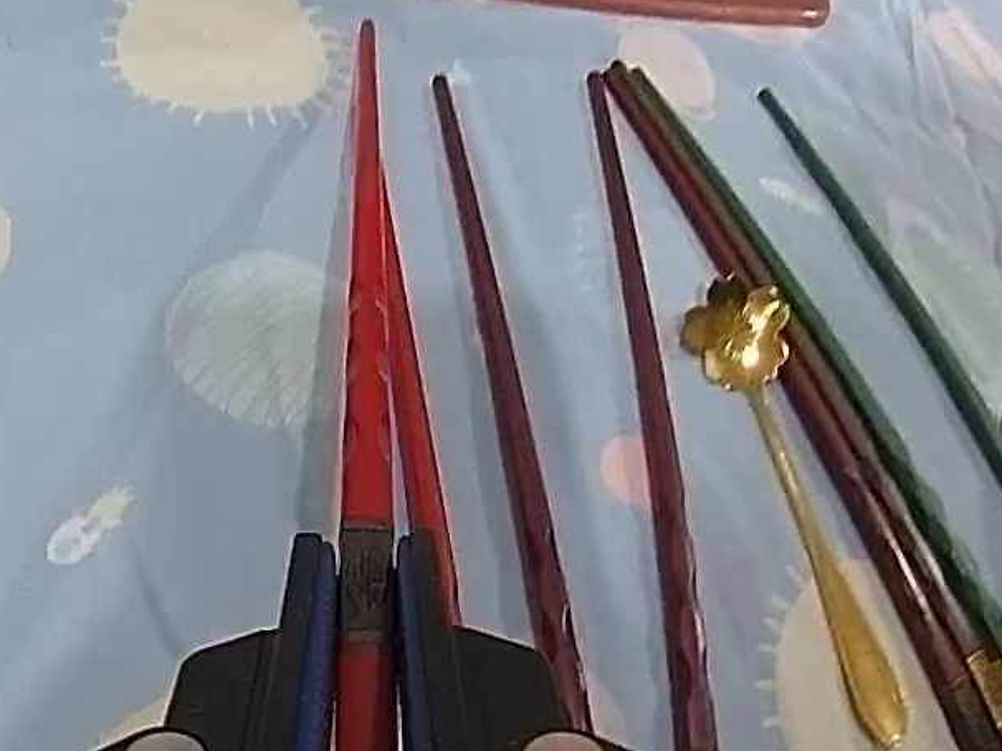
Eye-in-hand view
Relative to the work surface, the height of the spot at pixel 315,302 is zero centimetres.
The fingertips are six centimetres off the work surface.
